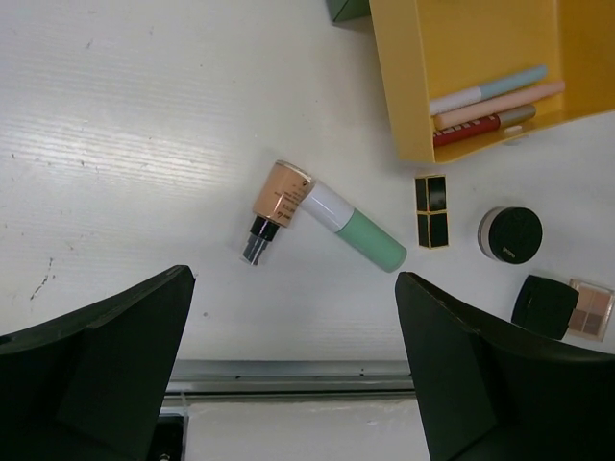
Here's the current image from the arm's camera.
How far is it from the surface at (73,182) over to the surface at (525,434) (centimeters)? Use a full sentence. Answer: The direct distance between the surface at (73,182) and the surface at (525,434) works out to 35.3 cm.
what depth is the surface at (525,434) at
Answer in centimeters. Use a full sentence. Answer: Along the camera's viewing axis, the surface at (525,434) is 6.5 cm out.
how far away is the surface at (73,182) from the camera in this shot
Answer in centimeters. Use a full sentence. Answer: From where the picture was taken, the surface at (73,182) is about 31.6 cm away.
Estimate how far the surface at (354,23) lies from the surface at (455,394) in the physical scene. Answer in centimeters. Use a full sentence. Answer: As the crow flies, the surface at (455,394) to the surface at (354,23) is 36.0 cm.
What is the direct line distance between the surface at (26,93) and the surface at (582,78) (centimeters)? Use a full sentence. Answer: Taking depth into account, the surface at (26,93) and the surface at (582,78) are 46.9 cm apart.
In this picture, how far from the camera is the surface at (582,78) (centimeters)? Use a full sentence. Answer: Measured from the camera, the surface at (582,78) is 32.7 cm away.
Check whether the surface at (455,394) lies at a greater depth than the surface at (26,93). Write 1 for yes and 0 for no. Answer: 0
what depth is the surface at (354,23) at
Answer in centimeters. Use a full sentence. Answer: From the lens, the surface at (354,23) is about 35.9 cm away.
